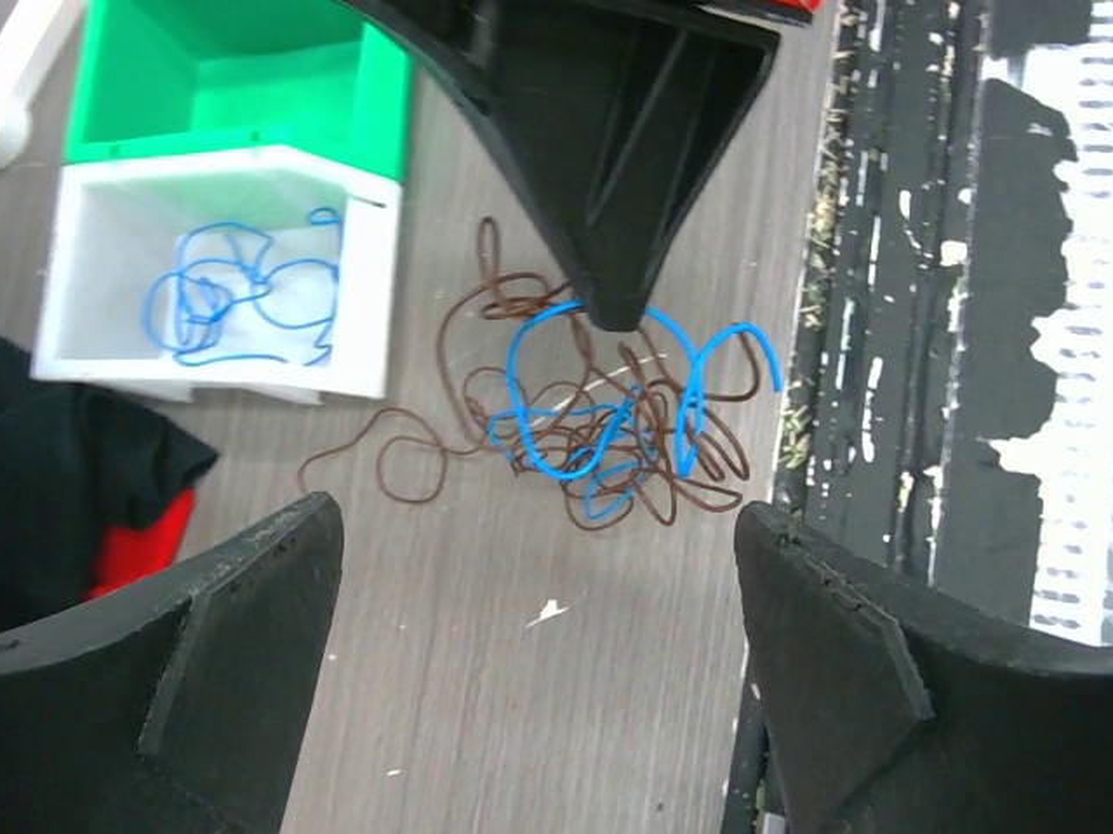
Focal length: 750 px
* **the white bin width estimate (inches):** 4.8
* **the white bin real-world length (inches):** 7.3
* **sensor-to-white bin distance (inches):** 16.8
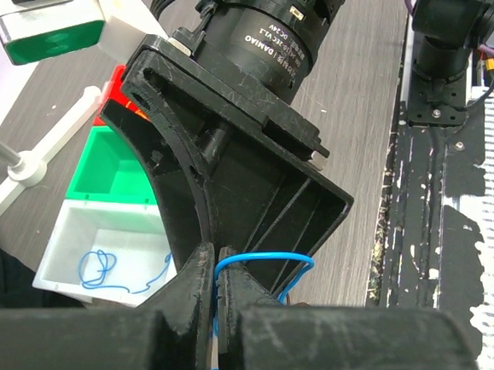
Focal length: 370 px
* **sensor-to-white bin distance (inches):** 21.1
